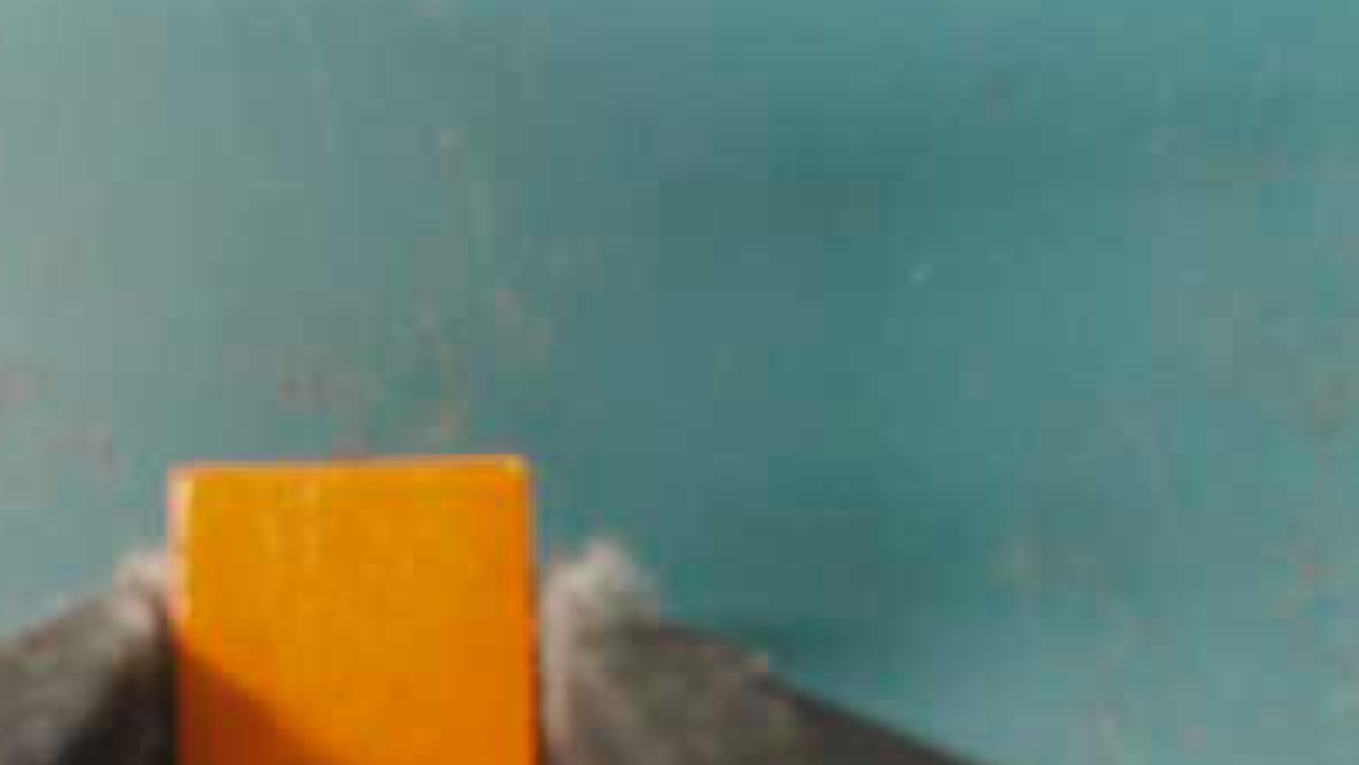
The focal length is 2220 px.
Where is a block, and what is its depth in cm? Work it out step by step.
Location: (353, 643)
Edge pixels: (176, 646), (538, 641)
Apparent size = sqrt((538 - 176)**2 + (646 - 641)**2) = 362 px
True size ~ 2.4 cm
Depth = focal length * true size / apparent size = 2220 * 2.4 / 362 = 14.7 cm
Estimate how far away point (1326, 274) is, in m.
0.207
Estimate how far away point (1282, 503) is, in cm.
20.6
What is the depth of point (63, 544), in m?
0.211
